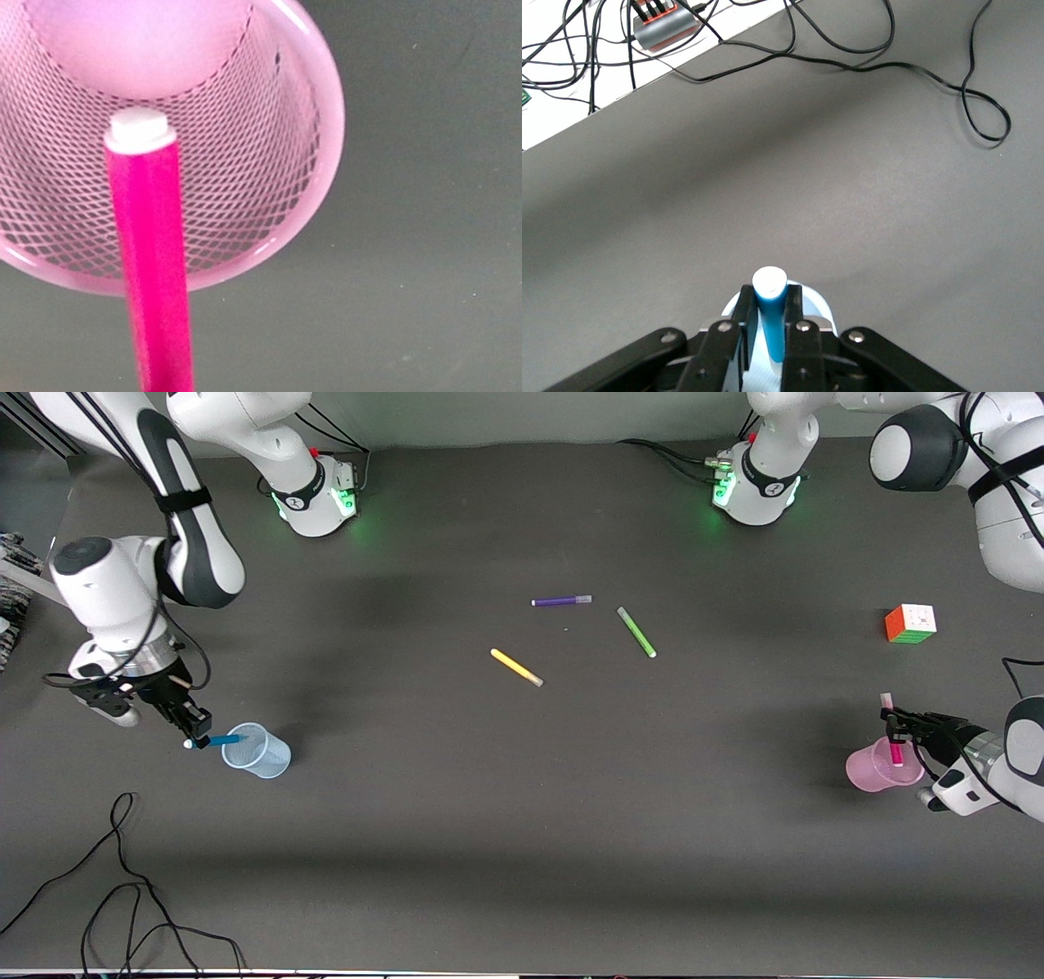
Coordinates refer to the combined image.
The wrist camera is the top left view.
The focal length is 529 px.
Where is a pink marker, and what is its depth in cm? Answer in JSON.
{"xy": [151, 278], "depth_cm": 11.3}
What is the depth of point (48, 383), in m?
0.354
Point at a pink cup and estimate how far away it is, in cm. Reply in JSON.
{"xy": [10, 223], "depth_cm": 13.1}
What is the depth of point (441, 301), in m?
0.318
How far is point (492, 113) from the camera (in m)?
0.224
